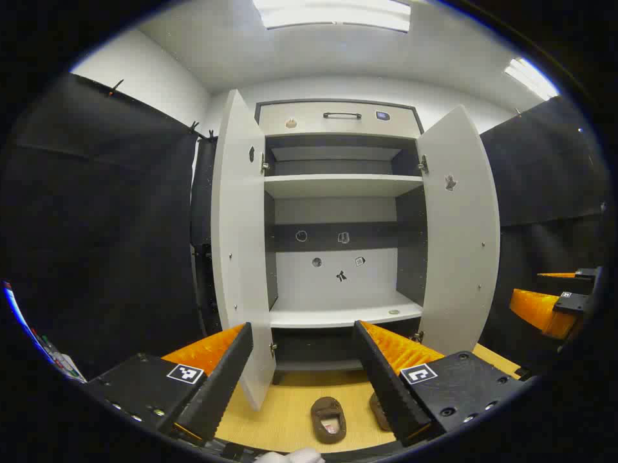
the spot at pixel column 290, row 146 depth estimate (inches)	26.3
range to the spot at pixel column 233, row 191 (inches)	13.4
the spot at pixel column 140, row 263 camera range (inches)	23.0
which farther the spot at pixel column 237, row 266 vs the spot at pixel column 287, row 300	spot at pixel column 287, row 300
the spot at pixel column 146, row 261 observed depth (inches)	24.2
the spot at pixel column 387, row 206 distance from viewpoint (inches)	30.5
